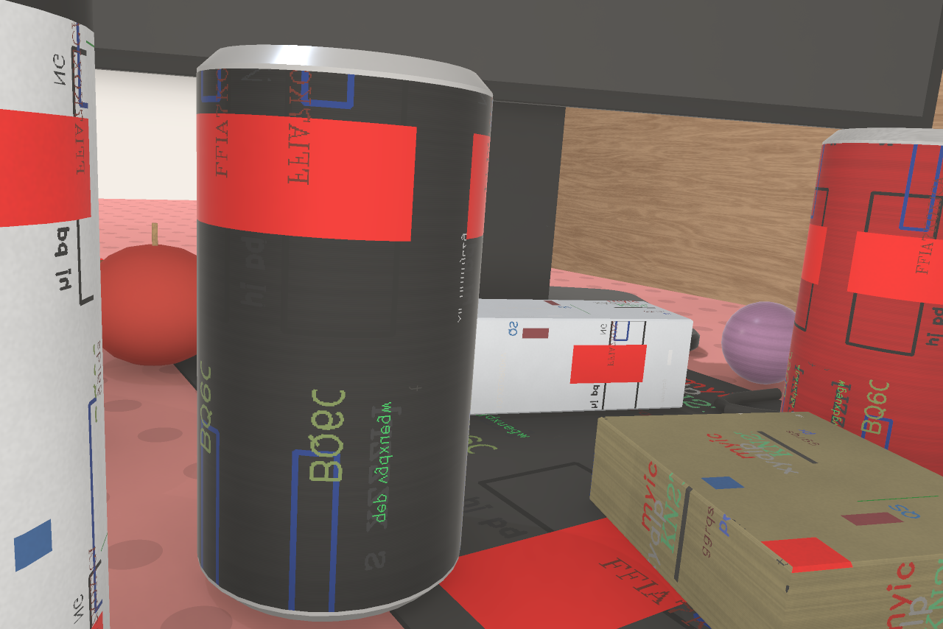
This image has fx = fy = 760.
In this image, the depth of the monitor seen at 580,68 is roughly 19 inches.
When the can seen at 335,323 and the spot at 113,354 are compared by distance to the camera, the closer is the can seen at 335,323.
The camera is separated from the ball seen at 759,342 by 15 inches.
